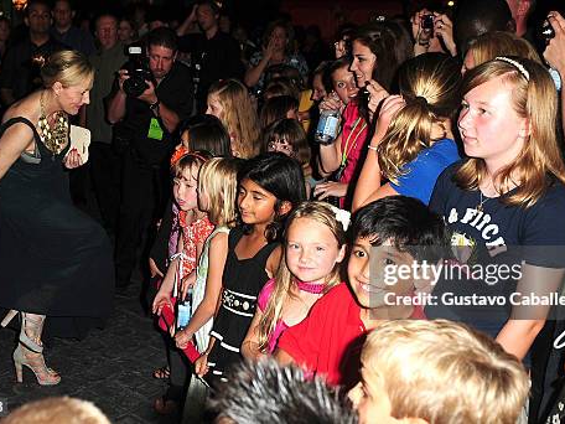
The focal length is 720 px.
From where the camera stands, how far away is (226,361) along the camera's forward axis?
3.20 m

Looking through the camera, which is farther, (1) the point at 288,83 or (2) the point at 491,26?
(1) the point at 288,83

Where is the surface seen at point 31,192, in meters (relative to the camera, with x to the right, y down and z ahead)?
(-1.48, -0.11, 4.31)

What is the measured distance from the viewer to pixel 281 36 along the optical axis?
7.67m

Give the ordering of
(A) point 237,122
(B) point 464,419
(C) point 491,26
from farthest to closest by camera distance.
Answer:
1. (A) point 237,122
2. (C) point 491,26
3. (B) point 464,419

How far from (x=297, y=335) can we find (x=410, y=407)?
0.97 meters

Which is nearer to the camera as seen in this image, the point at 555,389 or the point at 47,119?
the point at 555,389

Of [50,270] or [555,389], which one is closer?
[555,389]

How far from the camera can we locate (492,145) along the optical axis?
8.05ft

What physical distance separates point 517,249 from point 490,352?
76 centimetres

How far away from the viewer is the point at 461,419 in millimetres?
1591

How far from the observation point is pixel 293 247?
2.84 metres

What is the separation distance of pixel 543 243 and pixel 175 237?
2230mm

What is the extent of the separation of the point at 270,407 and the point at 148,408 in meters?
2.79

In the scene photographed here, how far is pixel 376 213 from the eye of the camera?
2.48 metres

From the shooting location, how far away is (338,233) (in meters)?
2.87

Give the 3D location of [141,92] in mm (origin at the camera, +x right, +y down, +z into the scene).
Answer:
(-1052, -895, 5451)

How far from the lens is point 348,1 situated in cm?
2203

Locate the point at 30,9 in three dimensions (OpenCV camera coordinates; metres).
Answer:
(-2.40, -1.93, 6.97)

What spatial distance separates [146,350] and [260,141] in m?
1.54

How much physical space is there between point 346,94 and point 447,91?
5.17 feet

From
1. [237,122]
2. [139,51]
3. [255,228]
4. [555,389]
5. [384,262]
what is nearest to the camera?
[384,262]

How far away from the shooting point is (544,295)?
230cm
